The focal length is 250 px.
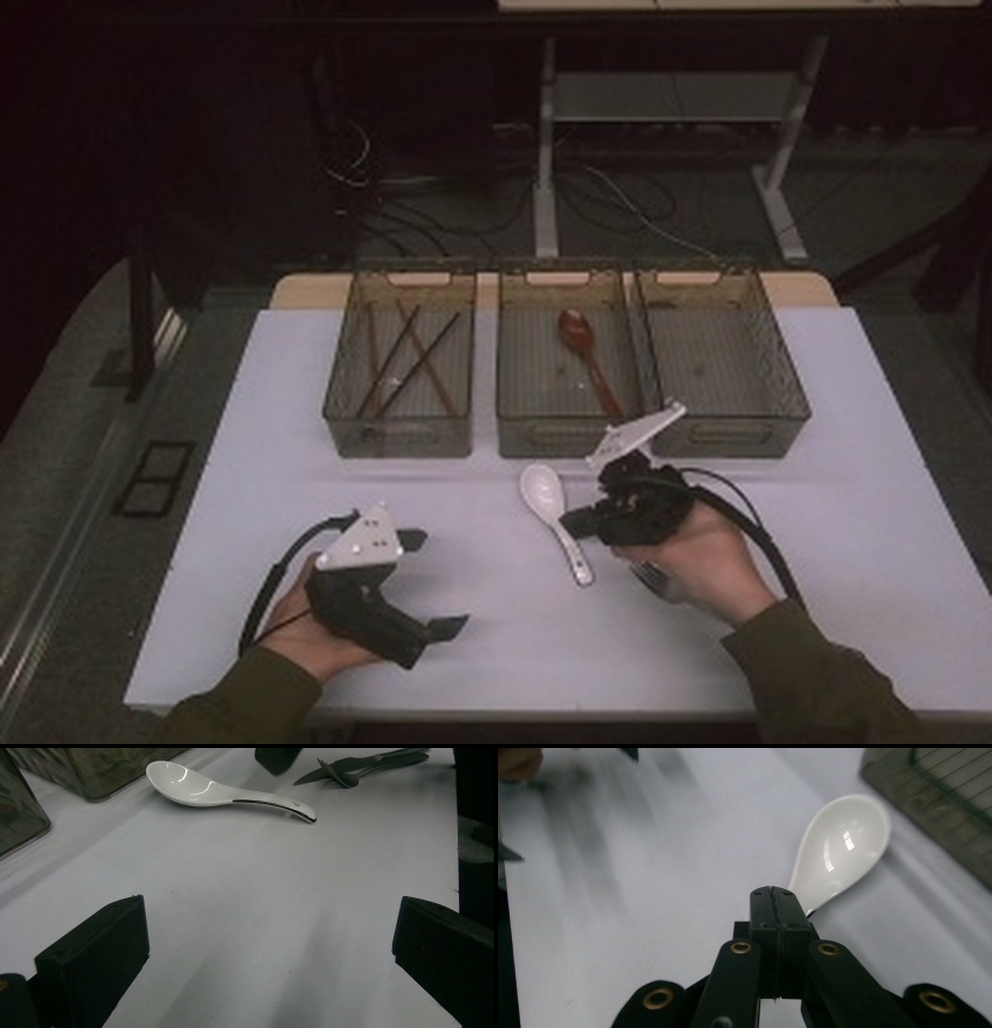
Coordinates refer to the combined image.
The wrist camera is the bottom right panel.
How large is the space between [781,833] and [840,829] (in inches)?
1.54

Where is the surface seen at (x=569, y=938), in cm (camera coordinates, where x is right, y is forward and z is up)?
(-11.5, 16.5, -3.3)

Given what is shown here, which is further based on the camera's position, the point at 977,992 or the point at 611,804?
the point at 611,804

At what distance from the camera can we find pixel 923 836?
0.480ft

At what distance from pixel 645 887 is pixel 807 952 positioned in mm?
132

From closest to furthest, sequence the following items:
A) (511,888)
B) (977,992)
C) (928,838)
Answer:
(977,992) → (928,838) → (511,888)

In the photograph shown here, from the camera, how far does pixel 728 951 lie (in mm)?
67

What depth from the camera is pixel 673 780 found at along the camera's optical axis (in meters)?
0.204

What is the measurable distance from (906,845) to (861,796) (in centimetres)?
4.1

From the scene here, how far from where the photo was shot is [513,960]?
0.168 metres

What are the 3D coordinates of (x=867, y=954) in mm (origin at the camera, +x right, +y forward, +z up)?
(63, 129, -34)

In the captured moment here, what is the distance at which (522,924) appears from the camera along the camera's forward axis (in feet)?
0.582

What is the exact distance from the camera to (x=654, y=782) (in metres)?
0.207

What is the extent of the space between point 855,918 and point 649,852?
5.55 inches

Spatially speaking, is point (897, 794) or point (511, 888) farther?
point (511, 888)

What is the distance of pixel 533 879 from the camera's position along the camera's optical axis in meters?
0.192

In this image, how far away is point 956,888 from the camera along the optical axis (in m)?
0.132

